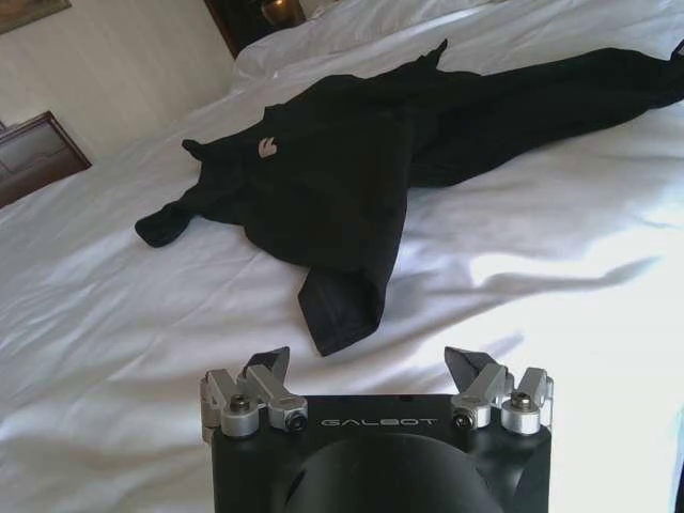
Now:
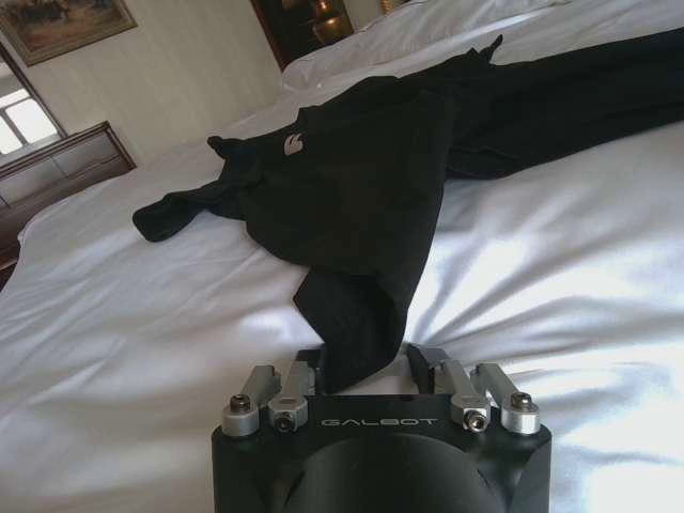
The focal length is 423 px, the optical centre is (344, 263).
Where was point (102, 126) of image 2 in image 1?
[44, 117]
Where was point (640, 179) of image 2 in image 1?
[550, 187]
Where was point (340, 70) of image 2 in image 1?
[295, 58]
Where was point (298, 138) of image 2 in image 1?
[272, 142]
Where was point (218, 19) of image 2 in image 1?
out of view
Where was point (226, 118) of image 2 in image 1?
[176, 102]
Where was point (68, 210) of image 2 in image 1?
[32, 211]
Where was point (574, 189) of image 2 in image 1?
[504, 197]
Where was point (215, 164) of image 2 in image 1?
[189, 164]
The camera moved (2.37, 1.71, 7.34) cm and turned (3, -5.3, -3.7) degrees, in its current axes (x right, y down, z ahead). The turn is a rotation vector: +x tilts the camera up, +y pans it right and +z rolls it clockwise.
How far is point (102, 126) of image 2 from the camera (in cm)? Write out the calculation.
Same point in image 1: (44, 117)
Lens distortion: small
Corrected for the turn = (44, 117) rotated by (-3, 5.3, 3.7) degrees = (112, 132)
Parallax in x = 112 - 102 = 10 px
Pixels from centre = 112 - 344 = -232 px
Depth = (focal length × move right - pixels from centre × move ahead) / parallax = (423 × 2.37 - (-232) × 7.34) / 10 = (1002.51 - (-1702.88)) / 10 = 2705.39 / 10 = 270.5 cm
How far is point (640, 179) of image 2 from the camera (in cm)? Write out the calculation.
Same point in image 1: (550, 187)
Lens distortion: small
Corrected for the turn = (550, 187) rotated by (-3, 5.3, 3.7) degrees = (603, 222)
Parallax in y = 222 - 179 = 43 px
Pixels from centre = 222 - 263 = -41 px
Depth = (focal length × move down - pixels from centre × move ahead) / parallax = (423 × 1.71 - (-41) × 7.34) / 43 = (723.33 - (-300.94)) / 43 = 1024.27 / 43 = 23.8 cm
